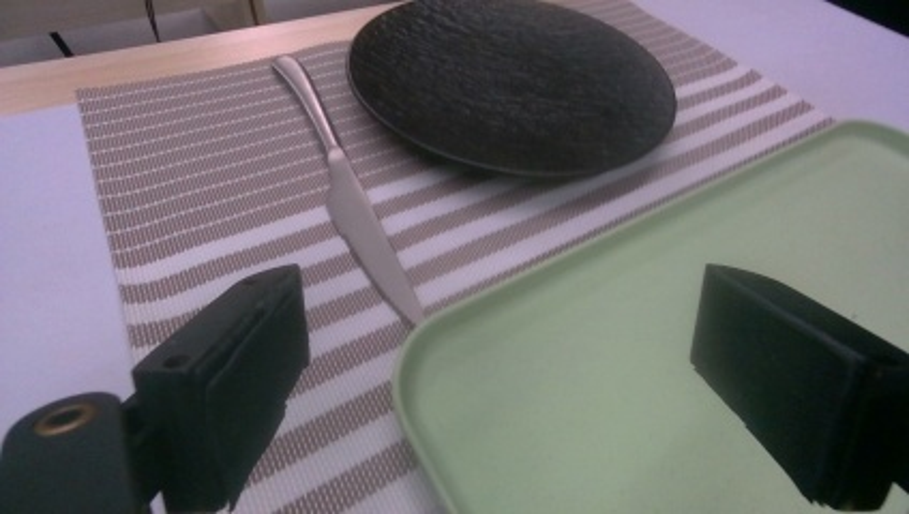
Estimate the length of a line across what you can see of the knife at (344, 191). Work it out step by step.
Physical size ≈ 1.9 cm
Edges: (326, 200), (359, 184)
Apparent size = √((359 − 326)² + (200 − 184)²) = 37 px
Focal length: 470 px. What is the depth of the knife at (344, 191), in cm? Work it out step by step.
Distance from the camera = focal length × physical size ÷ apparent size = 470 × 1.9 ÷ 37 = 24.1 cm
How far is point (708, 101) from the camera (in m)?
0.333
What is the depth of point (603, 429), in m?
0.177
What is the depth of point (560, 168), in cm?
24.3
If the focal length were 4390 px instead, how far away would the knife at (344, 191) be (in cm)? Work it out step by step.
Distance from the camera = focal length × physical size ÷ apparent size = 4390 × 1.9 ÷ 37 = 225.4 cm
